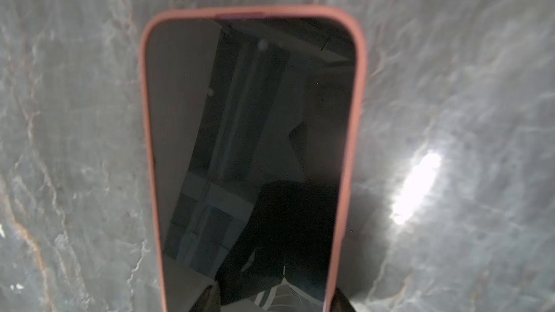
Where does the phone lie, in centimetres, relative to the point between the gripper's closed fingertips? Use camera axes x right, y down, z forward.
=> (-0.6, -8.1, -1.4)
